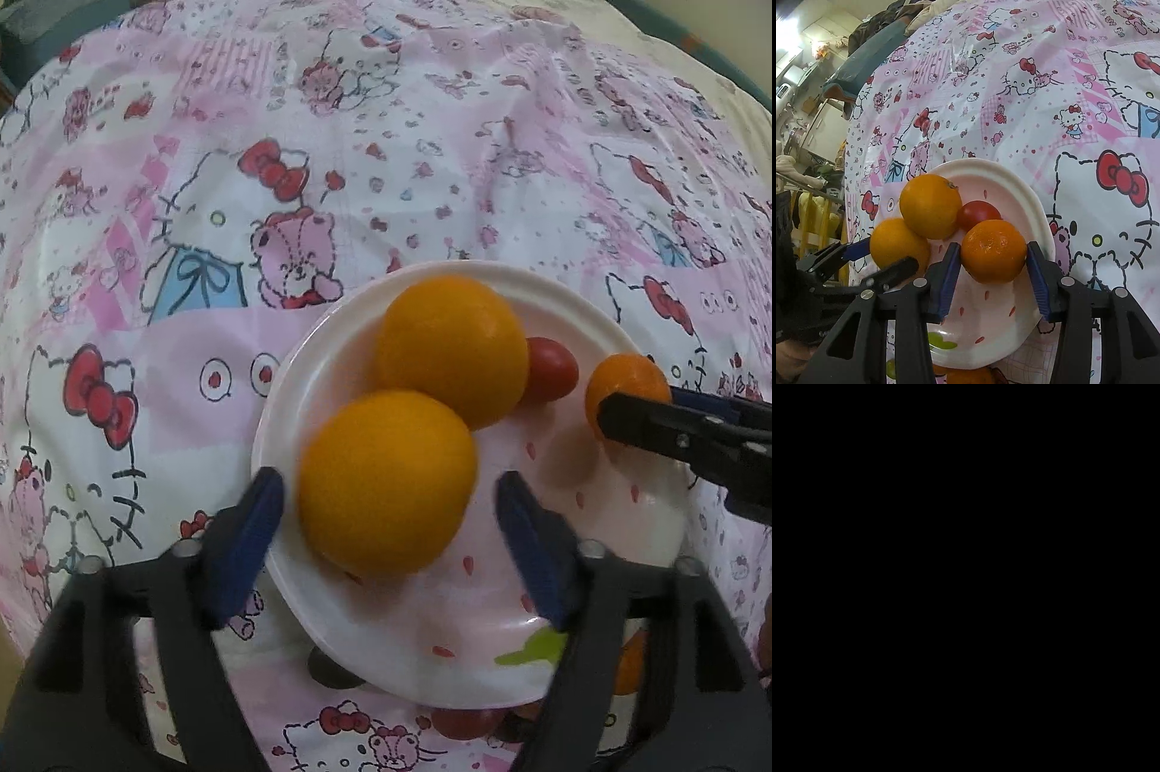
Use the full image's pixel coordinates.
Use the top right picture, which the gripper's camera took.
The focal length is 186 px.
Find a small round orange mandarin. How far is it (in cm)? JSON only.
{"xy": [993, 251], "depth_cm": 10.4}
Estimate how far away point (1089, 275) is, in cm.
10.4
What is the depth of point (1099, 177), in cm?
11.6
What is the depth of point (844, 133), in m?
1.705
